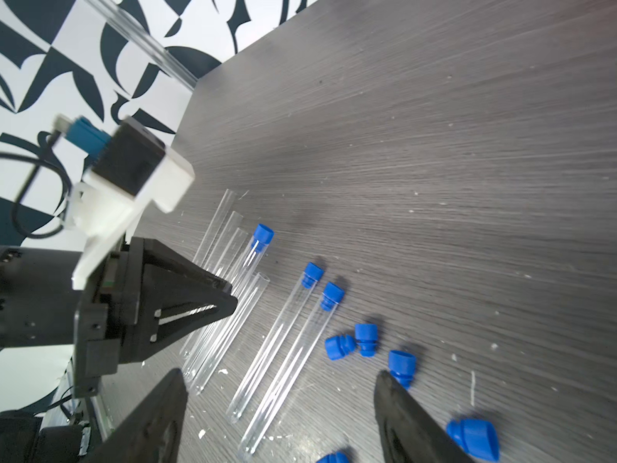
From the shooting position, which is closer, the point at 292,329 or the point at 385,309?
the point at 385,309

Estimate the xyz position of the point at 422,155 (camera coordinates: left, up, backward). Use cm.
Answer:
(-9.4, 5.9, -22.6)

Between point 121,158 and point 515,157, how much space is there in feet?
0.792

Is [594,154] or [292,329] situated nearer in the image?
[594,154]

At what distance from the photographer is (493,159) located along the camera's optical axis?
19.2cm

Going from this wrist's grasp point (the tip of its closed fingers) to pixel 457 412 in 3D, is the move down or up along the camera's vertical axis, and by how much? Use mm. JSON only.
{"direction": "down", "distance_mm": 46}

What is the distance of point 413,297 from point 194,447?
6.27 inches

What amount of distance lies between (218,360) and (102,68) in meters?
0.730

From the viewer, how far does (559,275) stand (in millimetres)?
151

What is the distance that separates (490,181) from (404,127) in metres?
0.090

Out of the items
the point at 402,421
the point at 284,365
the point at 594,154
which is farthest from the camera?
the point at 284,365

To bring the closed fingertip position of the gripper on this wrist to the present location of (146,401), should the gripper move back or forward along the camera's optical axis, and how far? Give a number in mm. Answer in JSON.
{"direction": "back", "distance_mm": 29}

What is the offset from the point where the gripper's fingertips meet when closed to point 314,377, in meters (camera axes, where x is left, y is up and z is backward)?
(-0.011, -0.062, -0.121)

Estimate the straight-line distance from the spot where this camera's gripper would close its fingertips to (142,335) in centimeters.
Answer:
12.0

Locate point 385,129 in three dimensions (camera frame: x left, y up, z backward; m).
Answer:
(-0.074, 0.093, -0.260)

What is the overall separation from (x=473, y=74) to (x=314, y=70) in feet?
0.732

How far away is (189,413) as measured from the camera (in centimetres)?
6.9

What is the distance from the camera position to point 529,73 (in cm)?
19.8

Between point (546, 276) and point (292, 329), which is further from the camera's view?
point (292, 329)

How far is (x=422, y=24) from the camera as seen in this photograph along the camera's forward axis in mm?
279

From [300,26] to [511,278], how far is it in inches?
19.10

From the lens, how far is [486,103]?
8.23 inches

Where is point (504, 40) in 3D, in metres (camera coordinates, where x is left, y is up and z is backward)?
(-0.153, 0.140, -0.218)

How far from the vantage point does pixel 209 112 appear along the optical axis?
2.019 ft

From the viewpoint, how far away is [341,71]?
339mm

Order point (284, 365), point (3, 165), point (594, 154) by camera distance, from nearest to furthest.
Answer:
point (594, 154)
point (284, 365)
point (3, 165)

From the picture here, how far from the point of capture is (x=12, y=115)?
0.497m
